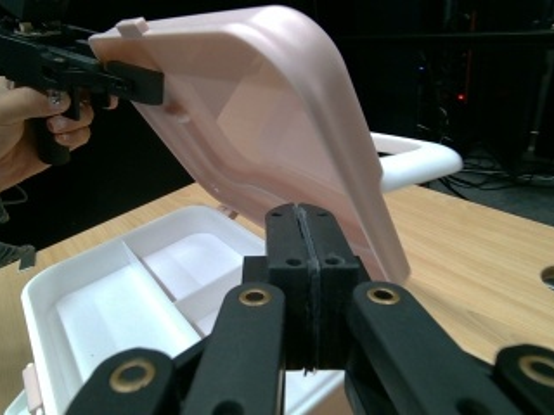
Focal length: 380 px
Input: For pixel 23,134 and pixel 334,331, how much farther from the camera is the first? Write numbers in words.
Output: Twenty-one centimetres
Input: Depth reading at pixel 373,19? Write numbers in words.
Output: One hundred fifty-seven centimetres
Input: What is the depth value of pixel 525,99? Write numbers in words.
Output: One hundred sixty-eight centimetres
Input: Depth to pixel 324,389, please. Write numbers in words.
Output: Seventeen centimetres
